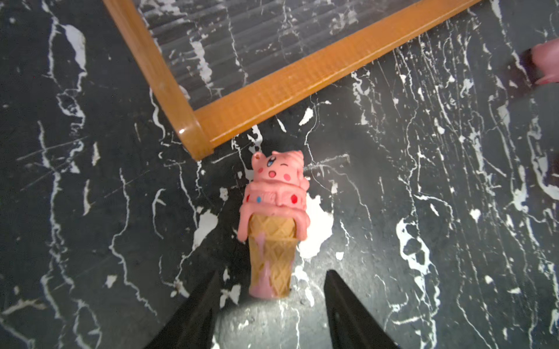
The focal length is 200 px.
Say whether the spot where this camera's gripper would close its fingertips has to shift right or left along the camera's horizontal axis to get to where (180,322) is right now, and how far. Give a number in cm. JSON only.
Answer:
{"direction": "left", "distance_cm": 3.2}

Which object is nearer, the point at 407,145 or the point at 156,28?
the point at 156,28

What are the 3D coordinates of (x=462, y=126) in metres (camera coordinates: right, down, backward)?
(0.170, -0.037, -0.175)

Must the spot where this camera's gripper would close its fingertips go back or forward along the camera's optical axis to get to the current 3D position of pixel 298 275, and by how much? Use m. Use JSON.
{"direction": "forward", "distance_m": 0.035}

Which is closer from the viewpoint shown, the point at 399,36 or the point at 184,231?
the point at 184,231

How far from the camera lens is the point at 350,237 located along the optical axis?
14.1cm

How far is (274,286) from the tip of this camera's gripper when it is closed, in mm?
3

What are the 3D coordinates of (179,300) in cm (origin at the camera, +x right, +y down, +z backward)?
(-5.5, 7.1, -11.4)

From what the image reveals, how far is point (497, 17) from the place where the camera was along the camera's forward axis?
0.199m

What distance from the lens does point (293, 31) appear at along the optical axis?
14.4 centimetres

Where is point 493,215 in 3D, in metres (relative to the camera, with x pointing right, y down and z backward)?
(0.194, 0.037, -0.172)

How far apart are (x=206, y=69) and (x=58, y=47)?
0.274 ft

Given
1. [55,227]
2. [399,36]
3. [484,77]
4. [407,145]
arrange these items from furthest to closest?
[484,77], [407,145], [399,36], [55,227]

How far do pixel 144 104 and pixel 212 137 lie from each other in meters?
0.056

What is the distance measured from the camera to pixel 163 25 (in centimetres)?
12.3

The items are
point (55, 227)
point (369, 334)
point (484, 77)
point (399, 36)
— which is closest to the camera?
point (369, 334)

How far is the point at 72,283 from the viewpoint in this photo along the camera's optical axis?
104 millimetres

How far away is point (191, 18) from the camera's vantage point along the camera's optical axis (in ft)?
0.420

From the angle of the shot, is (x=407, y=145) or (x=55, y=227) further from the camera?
(x=407, y=145)

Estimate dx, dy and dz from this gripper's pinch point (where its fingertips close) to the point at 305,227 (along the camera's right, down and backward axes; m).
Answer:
(0.017, -0.023, -0.006)

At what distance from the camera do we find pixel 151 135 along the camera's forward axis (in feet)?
0.392

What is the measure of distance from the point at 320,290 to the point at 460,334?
0.124 m

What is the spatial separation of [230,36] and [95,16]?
0.081 metres

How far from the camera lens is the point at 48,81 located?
111mm

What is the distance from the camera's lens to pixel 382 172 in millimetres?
152

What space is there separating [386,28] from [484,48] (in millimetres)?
138

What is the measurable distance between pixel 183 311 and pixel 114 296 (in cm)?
6.7
